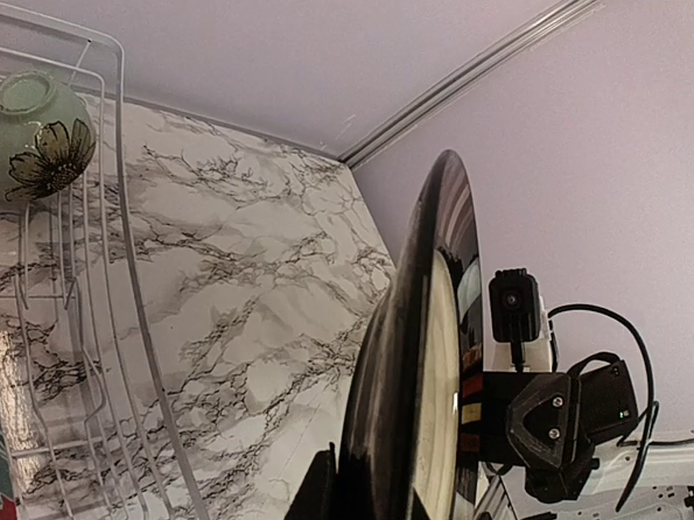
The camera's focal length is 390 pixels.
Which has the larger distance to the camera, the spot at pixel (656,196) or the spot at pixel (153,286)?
It's the spot at pixel (656,196).
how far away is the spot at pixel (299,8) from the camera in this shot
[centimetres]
I'd say 42.8 centimetres.
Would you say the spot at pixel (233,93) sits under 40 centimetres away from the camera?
No
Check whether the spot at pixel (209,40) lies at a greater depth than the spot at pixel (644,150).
No
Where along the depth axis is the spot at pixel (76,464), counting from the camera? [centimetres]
Somewhere near 21.2 centimetres.
